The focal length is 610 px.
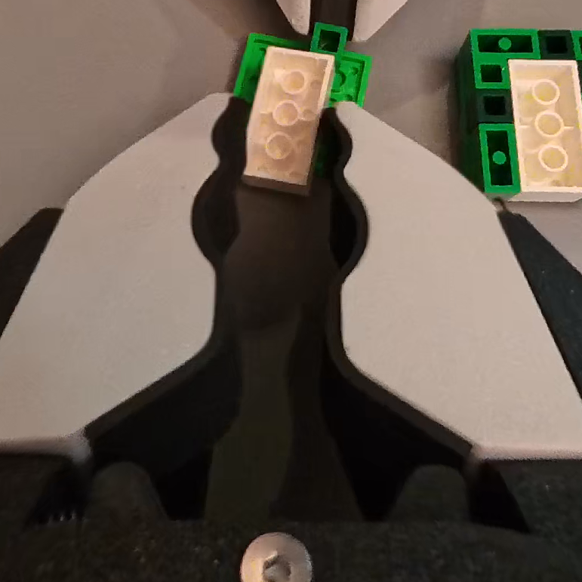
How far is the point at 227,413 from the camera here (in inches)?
3.22

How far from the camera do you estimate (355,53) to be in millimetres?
139

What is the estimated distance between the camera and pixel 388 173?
0.329 ft

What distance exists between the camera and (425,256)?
3.44 inches

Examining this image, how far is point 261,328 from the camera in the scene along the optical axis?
0.480ft

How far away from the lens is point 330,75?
0.133m

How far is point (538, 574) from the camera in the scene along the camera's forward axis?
56 millimetres

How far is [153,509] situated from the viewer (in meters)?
0.062
